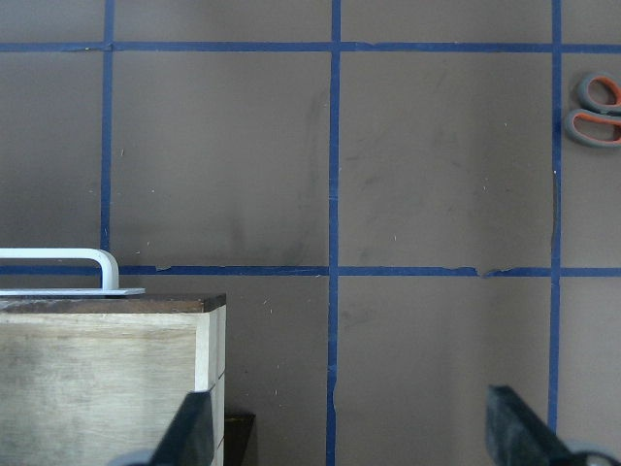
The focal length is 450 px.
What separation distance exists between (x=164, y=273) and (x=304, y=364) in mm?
177

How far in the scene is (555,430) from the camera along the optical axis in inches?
18.82

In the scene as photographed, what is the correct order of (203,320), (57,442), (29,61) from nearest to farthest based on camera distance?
(203,320) → (57,442) → (29,61)

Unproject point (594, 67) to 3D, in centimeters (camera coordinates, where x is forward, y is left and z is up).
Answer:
(47.5, -30.0, 17.7)

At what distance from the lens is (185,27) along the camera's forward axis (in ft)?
1.552

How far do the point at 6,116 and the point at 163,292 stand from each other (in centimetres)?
25.0

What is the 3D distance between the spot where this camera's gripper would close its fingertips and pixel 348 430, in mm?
355

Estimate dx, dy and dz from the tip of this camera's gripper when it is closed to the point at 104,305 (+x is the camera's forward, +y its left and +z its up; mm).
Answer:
(133, 147, 12)

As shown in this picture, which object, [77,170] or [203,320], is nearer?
[203,320]

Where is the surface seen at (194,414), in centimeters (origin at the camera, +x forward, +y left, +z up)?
(12.9, 3.3, -5.1)

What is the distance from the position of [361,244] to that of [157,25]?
1.032 ft

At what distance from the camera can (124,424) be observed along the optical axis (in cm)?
35.4

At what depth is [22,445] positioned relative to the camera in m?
0.353

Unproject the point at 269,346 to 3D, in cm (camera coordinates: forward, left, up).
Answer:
(47.9, 4.5, -11.8)

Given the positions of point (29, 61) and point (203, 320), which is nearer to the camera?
point (203, 320)

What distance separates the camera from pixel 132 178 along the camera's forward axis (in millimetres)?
476

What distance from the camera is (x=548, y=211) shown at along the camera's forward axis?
477 millimetres

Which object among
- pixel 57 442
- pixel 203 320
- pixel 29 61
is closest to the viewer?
pixel 203 320

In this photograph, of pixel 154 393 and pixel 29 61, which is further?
pixel 29 61

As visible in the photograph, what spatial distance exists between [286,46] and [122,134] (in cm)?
19.6

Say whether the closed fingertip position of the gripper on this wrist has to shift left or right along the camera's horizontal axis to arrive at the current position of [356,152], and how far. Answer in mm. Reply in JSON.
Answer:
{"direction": "right", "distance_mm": 35}

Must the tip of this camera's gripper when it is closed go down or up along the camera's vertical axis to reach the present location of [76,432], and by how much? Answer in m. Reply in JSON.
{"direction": "down", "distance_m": 0.098}

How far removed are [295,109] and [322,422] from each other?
334 millimetres

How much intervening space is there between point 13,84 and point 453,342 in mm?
541

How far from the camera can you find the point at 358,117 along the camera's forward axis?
475 mm

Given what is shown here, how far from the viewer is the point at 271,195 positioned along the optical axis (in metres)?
0.476

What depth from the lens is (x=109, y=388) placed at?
355 millimetres
